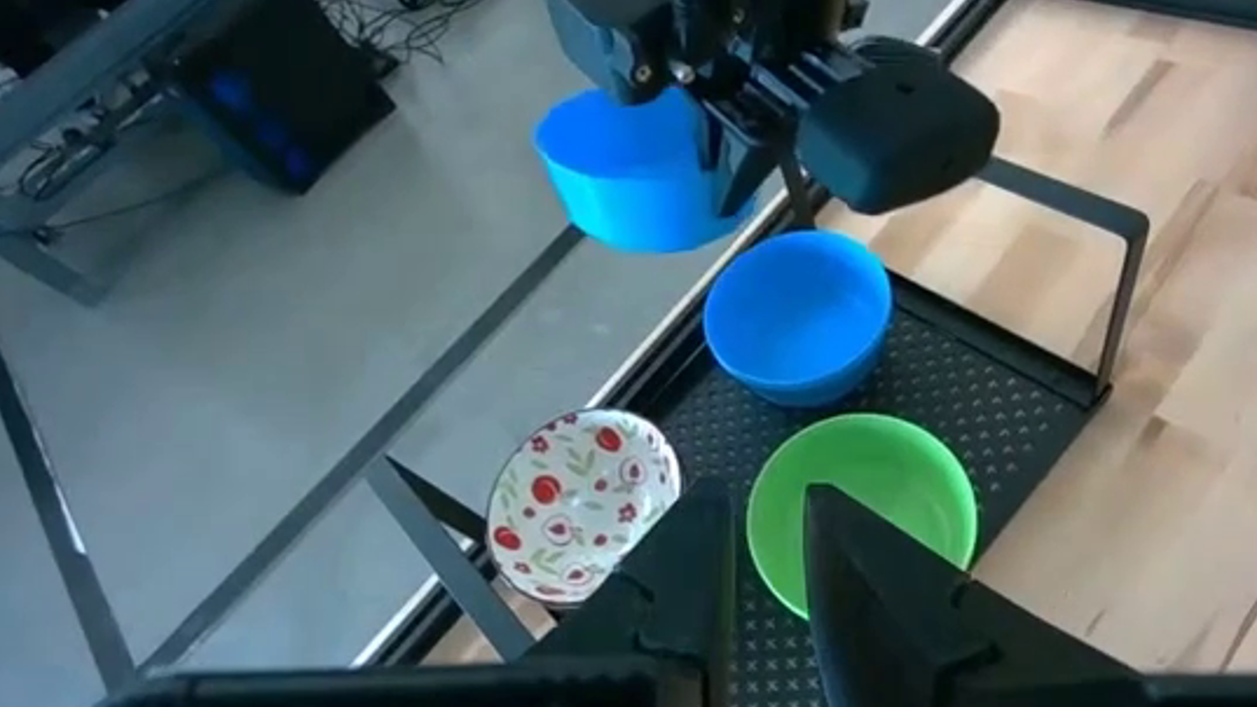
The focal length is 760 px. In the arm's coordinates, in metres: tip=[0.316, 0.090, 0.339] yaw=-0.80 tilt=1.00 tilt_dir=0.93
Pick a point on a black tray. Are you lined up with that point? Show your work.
Black tray: pixel (1014, 410)
Going straight down, the gripper lands: below the picture
Error right in the picture ≈ 0.105 m
Error up in the picture ≈ 0.206 m
Picture right, in the arm's axes = (cos(yaw), sin(yaw)) = (cos(-0.80), sin(-0.80)) = (0.697, -0.717)
Picture up, in the arm's axes = (-sin(yaw), cos(yaw)) = (0.717, 0.697)
Move = error right · picture right + error up · picture up = 0.105 · (0.697, -0.717) + 0.206 · (0.717, 0.697) = (0.221, 0.068) m
Goal = tip + move = (0.316, 0.090) + (0.221, 0.068) = (0.537, 0.158) m
Distance to move = √(0.221² + 0.068²) = 0.231 m
Lined up (within 0.02 m)? 0.231 ≥ 0.02, so no
